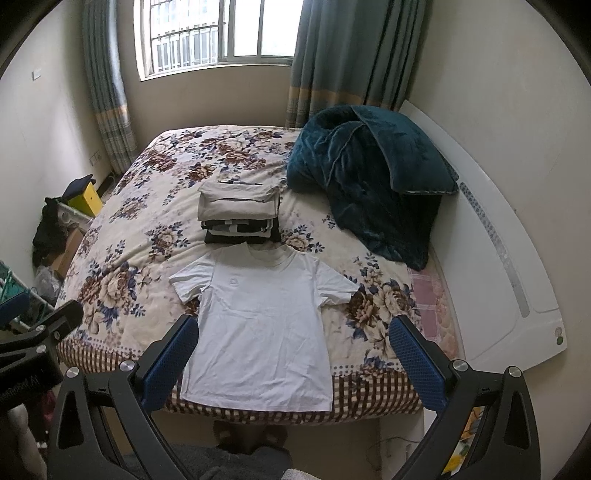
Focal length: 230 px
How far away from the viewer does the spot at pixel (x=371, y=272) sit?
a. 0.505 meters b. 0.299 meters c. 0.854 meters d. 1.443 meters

c. 0.854 meters

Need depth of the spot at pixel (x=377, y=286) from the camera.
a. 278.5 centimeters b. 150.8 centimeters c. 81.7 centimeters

c. 81.7 centimeters

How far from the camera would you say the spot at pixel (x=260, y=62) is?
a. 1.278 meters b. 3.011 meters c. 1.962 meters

a. 1.278 meters

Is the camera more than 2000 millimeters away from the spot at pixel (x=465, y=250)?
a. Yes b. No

b. No

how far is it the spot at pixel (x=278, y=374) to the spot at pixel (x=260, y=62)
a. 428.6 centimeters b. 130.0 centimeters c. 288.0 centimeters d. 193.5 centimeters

d. 193.5 centimeters

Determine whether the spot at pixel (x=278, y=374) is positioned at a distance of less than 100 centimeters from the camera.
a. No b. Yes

b. Yes

